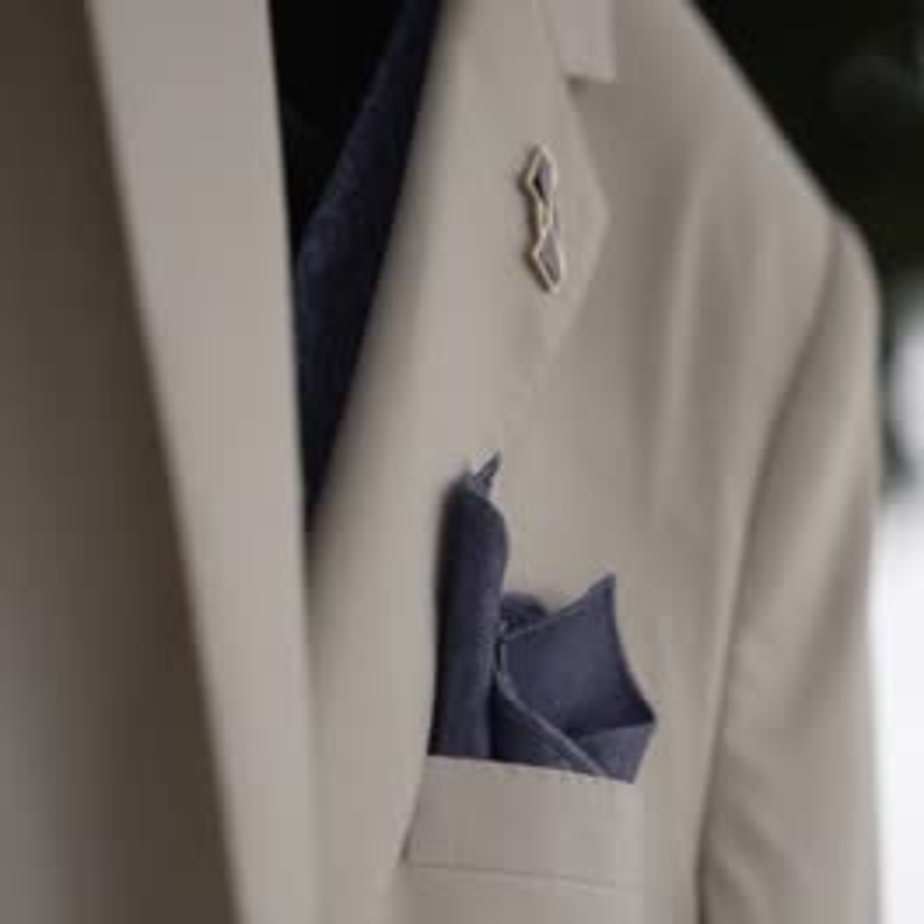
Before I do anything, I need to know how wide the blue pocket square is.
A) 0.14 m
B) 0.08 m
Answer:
B
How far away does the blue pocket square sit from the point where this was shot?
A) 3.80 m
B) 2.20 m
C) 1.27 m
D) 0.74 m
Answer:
C
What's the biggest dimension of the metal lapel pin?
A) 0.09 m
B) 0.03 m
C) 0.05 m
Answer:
C
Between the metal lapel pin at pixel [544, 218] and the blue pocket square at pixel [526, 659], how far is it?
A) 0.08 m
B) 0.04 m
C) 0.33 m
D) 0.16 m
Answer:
D
